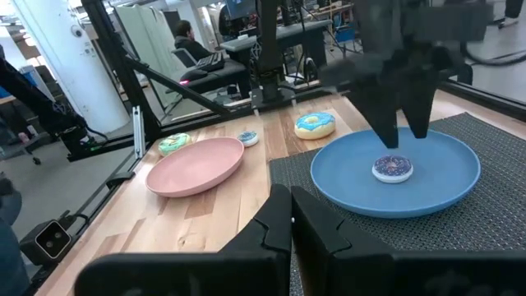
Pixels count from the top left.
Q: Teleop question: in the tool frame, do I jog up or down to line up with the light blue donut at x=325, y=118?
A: down
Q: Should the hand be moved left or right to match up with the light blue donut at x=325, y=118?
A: right
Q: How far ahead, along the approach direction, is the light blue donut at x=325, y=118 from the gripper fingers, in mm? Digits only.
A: 420
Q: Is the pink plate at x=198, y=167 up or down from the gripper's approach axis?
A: down
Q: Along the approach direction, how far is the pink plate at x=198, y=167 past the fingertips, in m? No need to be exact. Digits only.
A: 0.39
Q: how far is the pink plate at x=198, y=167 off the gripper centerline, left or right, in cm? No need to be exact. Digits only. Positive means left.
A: 14
